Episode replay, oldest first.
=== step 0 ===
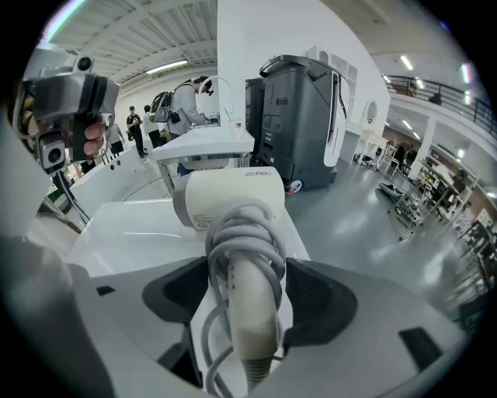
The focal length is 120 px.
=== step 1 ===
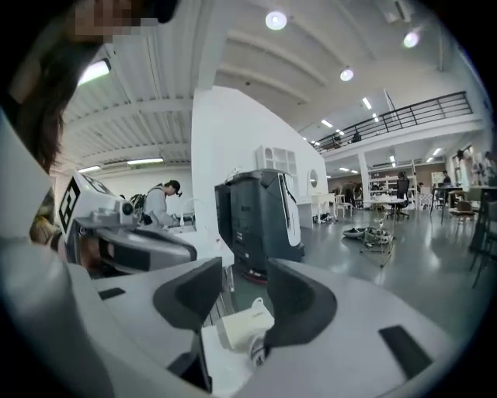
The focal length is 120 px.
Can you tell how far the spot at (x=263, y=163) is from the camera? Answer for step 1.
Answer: 2282 millimetres.
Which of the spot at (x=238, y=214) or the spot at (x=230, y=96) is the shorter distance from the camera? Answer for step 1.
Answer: The spot at (x=238, y=214).
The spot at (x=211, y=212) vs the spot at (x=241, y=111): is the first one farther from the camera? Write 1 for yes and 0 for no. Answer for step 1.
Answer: 0
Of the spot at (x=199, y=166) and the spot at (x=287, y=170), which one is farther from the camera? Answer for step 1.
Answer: Farther: the spot at (x=287, y=170)
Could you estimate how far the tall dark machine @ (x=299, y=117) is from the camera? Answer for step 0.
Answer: 631 millimetres, roughly.
